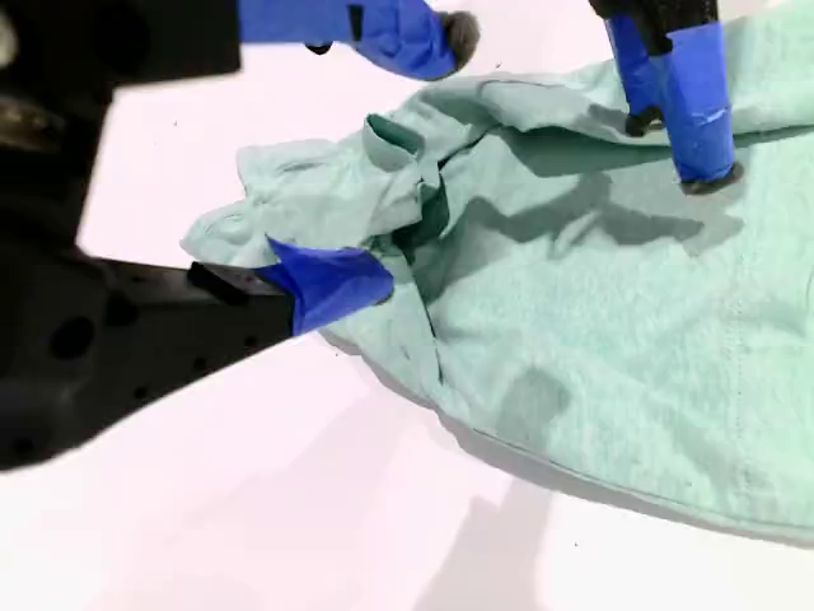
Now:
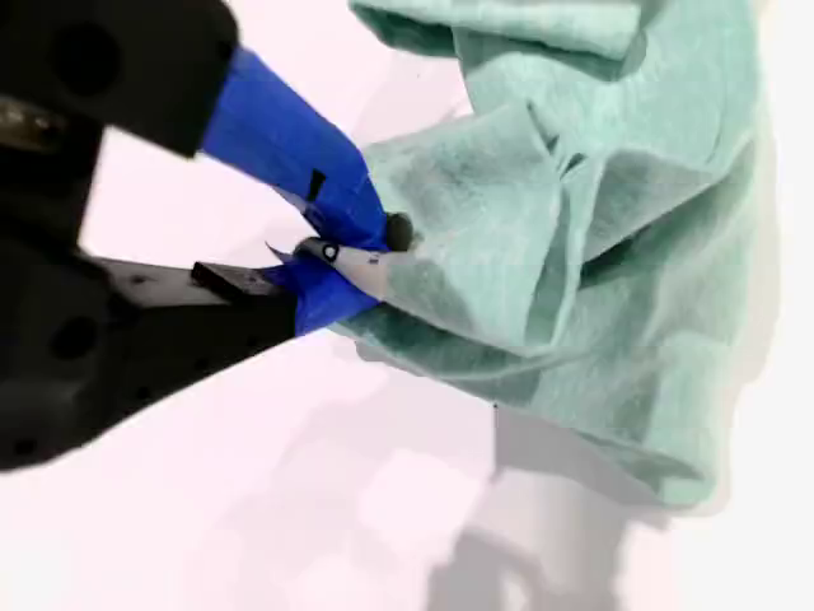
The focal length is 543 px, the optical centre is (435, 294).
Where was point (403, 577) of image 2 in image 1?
[217, 492]
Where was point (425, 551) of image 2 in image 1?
[242, 471]
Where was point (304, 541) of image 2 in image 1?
[149, 467]
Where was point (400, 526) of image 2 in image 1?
[232, 452]
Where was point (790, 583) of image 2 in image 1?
[472, 481]
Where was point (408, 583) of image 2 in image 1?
[219, 497]
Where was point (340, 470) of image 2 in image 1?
[204, 410]
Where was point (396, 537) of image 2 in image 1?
[225, 461]
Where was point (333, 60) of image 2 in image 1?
[326, 129]
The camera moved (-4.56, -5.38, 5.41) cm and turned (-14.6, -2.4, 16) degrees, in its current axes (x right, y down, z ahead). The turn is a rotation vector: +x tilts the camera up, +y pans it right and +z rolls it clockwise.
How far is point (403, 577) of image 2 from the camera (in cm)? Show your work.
Match in image 1: (217, 492)
Lens distortion: too large to triangulate
Estimated depth ≈ 17.8 cm
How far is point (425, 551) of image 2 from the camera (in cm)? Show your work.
Match in image 1: (242, 471)
Lens distortion: too large to triangulate
Estimated depth ≈ 17.4 cm
